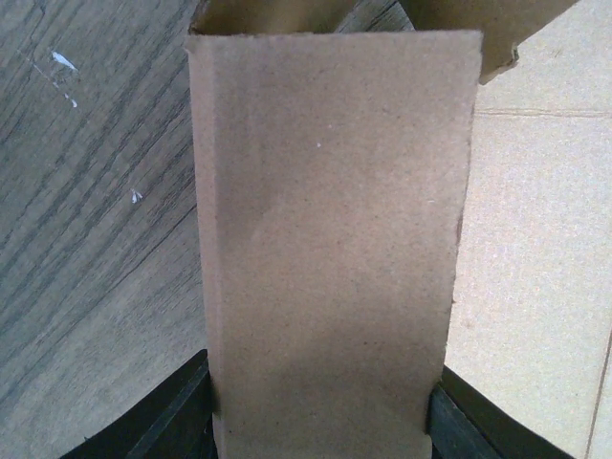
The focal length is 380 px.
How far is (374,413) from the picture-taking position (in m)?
0.07

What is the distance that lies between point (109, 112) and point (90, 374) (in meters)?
0.13

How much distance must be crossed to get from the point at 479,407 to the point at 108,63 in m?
0.18

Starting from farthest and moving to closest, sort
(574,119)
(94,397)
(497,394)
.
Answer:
(94,397) > (497,394) > (574,119)

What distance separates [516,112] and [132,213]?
168mm

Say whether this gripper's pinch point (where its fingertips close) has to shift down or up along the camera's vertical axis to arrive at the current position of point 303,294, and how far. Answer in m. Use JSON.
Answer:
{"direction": "up", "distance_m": 0.024}

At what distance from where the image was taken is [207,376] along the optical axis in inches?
2.97

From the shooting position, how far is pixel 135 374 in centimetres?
18.8

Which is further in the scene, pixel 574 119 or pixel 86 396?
pixel 86 396

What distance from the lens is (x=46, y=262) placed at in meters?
0.18

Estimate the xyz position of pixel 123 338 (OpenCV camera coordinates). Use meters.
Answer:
(-0.092, 0.053, 0.184)

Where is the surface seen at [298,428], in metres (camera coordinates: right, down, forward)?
(-0.002, 0.038, 0.072)

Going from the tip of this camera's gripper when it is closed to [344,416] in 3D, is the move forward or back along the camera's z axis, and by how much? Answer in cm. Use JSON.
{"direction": "back", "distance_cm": 2.5}

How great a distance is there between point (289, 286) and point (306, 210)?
0.01 meters

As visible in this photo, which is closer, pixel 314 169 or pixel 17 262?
pixel 314 169

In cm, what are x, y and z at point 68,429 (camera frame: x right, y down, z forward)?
(-13.0, 10.6, 20.0)

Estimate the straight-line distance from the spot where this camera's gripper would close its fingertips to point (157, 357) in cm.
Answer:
12.1

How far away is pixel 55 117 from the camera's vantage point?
0.16m

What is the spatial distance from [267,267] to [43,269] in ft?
0.55

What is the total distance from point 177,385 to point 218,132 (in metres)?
0.05

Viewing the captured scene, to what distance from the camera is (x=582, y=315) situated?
160 millimetres

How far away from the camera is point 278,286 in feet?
0.21

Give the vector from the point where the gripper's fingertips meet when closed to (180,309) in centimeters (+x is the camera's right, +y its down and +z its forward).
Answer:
(-6.2, 0.2, 8.3)

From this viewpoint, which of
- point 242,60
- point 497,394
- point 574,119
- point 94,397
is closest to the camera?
point 242,60

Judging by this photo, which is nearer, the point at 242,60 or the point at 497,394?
the point at 242,60

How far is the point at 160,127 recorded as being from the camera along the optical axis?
16.0 centimetres

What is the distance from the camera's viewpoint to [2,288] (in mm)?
185
